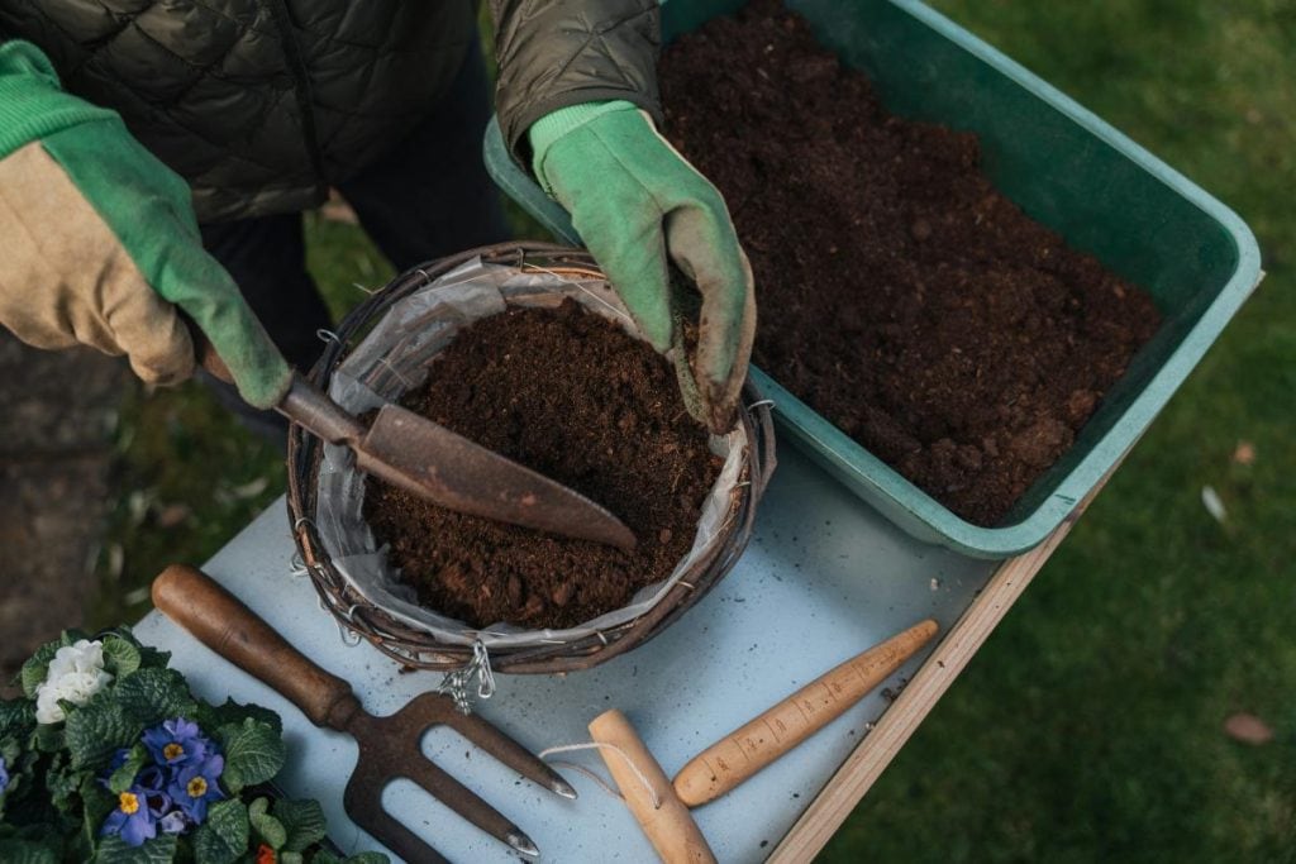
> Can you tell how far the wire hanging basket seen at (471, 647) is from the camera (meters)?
0.834 m
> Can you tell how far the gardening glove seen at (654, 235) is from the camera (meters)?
0.834 m
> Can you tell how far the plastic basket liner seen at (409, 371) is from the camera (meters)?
0.969 m
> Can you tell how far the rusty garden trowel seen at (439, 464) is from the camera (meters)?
0.836 m
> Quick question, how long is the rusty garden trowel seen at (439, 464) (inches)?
10.6 in
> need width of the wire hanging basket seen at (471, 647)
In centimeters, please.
26.7 cm
